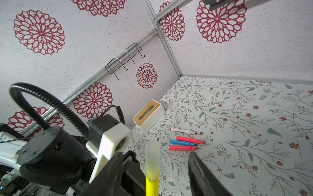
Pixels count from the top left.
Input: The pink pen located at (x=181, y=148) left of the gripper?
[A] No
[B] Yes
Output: [A] No
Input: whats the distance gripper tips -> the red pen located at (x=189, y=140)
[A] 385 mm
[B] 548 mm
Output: [A] 385 mm
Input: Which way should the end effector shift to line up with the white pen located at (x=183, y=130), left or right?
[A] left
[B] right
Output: [B] right
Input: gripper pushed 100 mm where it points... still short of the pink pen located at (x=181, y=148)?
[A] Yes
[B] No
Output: [A] Yes
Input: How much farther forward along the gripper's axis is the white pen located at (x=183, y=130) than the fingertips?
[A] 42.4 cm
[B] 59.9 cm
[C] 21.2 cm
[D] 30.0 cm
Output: [D] 30.0 cm
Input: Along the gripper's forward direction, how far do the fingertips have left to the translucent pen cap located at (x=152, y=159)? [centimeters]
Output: 1.0 cm
